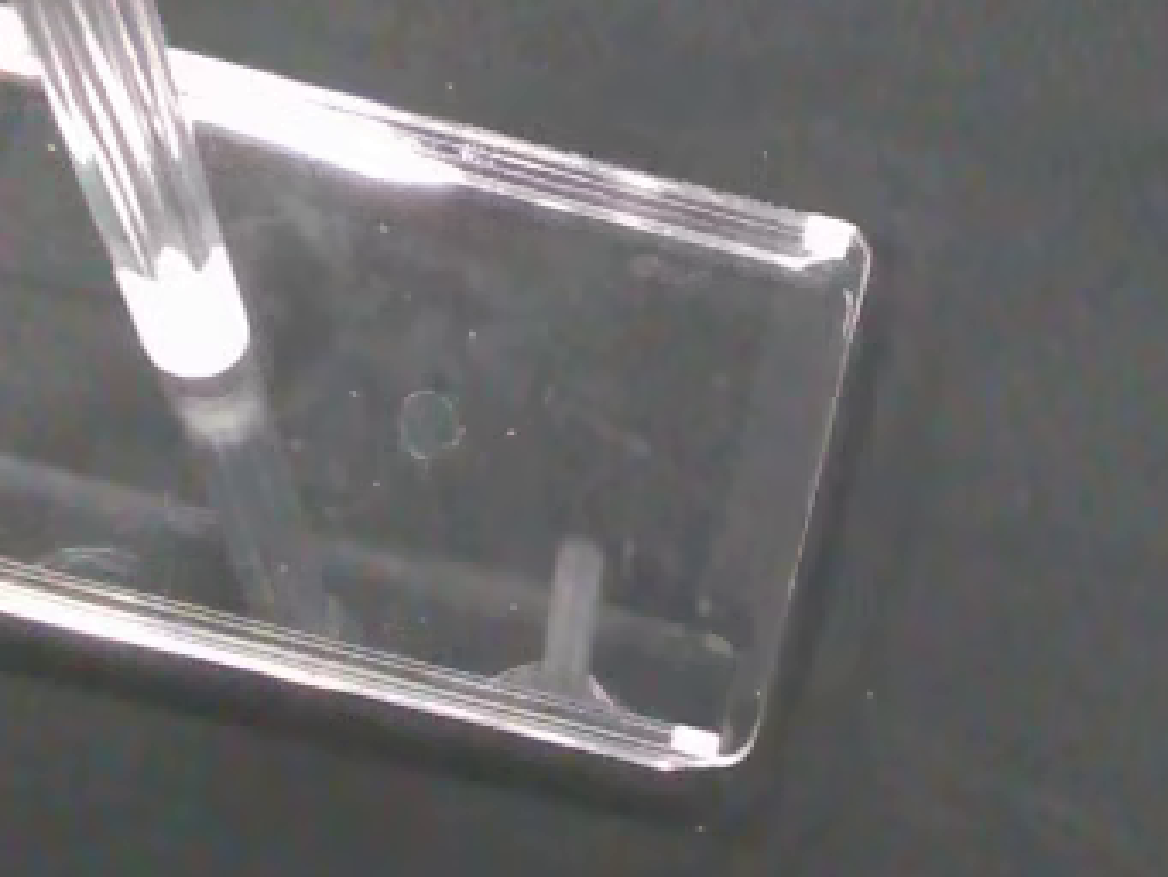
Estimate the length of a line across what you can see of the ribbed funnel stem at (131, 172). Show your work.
True size: about 1.6 cm
Opposite edges: (83, 190), (196, 148)
Apparent size = sqrt((196 - 83)^2 + (190 - 148)^2) = 121 px
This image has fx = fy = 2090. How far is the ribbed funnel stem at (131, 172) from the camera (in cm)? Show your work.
Depth = focal length * true size / apparent size = 2090 * 1.6 / 121 = 27.6 cm
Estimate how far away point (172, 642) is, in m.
0.32
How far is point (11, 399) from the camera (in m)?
0.33
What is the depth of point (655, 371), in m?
0.34
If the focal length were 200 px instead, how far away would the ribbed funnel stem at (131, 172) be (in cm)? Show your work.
Depth = focal length * true size / apparent size = 200 * 1.6 / 121 = 2.6 cm
